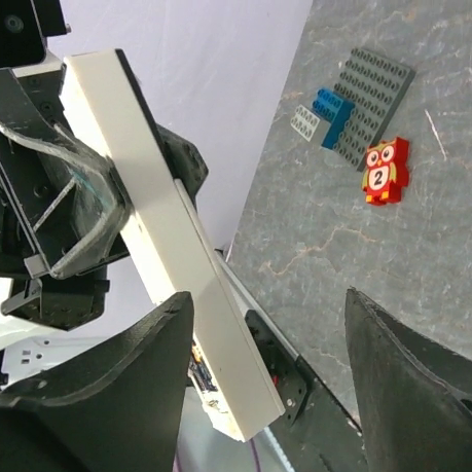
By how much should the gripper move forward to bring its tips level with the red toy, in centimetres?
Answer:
28.3
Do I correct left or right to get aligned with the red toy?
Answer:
right
